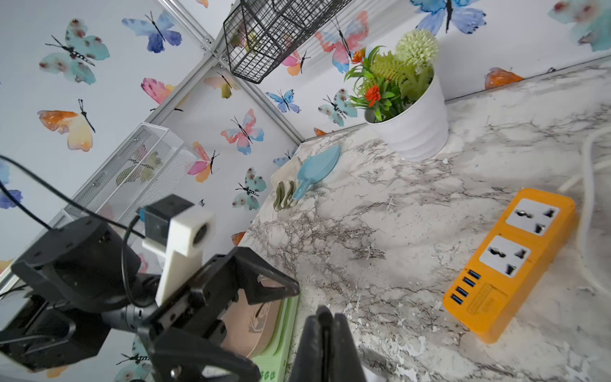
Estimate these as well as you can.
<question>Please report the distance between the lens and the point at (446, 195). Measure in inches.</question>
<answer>13.8 inches</answer>
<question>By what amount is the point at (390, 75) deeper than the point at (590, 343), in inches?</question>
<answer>6.6 inches</answer>
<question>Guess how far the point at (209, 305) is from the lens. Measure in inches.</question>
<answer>8.7 inches</answer>
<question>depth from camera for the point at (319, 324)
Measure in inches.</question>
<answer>3.4 inches</answer>
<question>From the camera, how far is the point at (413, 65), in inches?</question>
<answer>13.5 inches</answer>
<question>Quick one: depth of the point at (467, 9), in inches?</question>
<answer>14.4 inches</answer>
